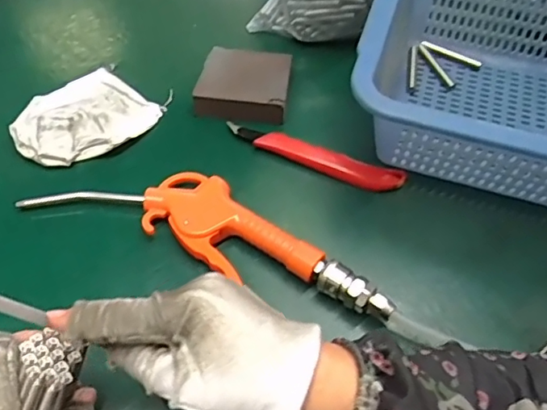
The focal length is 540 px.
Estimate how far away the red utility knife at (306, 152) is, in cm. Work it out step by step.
Edges: (226, 124), (405, 181)
True span parallel to the image plane ≈ 15.6 cm
Span in the image = √((405 - 226)² + (181 - 124)²) = 188 px
Depth = focal length · true span / span in the image = 540 · 15.6 / 188 = 44.8 cm
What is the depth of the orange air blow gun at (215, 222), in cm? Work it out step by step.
Edges: (20, 200), (386, 321)
True span parallel to the image plane ≈ 29.0 cm
Span in the image = √((386 - 20)² + (321 - 200)²) = 385 px
Depth = focal length · true span / span in the image = 540 · 29.0 / 385 = 40.7 cm
